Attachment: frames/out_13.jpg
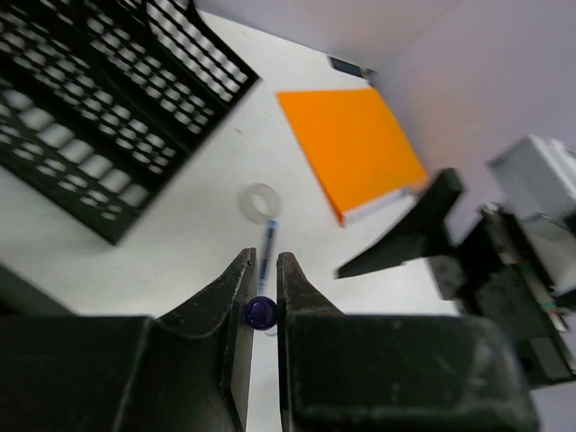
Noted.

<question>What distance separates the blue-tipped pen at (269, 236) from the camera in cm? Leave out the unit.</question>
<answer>47.2</answer>
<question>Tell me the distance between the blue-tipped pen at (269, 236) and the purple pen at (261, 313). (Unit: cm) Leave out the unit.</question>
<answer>36.8</answer>
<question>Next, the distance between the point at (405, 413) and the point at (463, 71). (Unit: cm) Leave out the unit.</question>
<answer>82.3</answer>
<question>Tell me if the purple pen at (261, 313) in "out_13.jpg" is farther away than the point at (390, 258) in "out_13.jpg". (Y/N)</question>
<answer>N</answer>
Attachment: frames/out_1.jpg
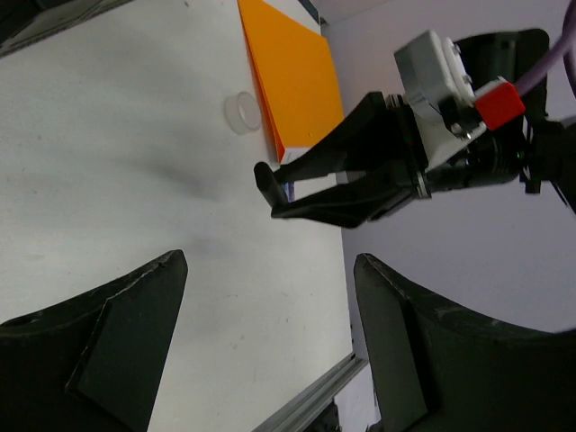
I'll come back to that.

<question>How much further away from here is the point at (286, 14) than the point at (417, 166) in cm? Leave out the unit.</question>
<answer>36.5</answer>
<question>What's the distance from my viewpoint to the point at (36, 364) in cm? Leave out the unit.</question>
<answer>6.1</answer>
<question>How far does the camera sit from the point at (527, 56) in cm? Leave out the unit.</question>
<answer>25.6</answer>
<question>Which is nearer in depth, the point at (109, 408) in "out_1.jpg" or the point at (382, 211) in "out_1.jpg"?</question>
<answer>point at (109, 408) in "out_1.jpg"</answer>
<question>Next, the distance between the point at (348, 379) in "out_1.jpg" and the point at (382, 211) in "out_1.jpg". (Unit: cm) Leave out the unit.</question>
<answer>46.8</answer>
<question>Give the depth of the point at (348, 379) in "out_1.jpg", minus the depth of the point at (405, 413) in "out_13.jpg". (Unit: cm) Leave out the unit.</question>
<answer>60.7</answer>
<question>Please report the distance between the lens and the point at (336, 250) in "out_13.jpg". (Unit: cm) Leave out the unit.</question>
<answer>53.7</answer>
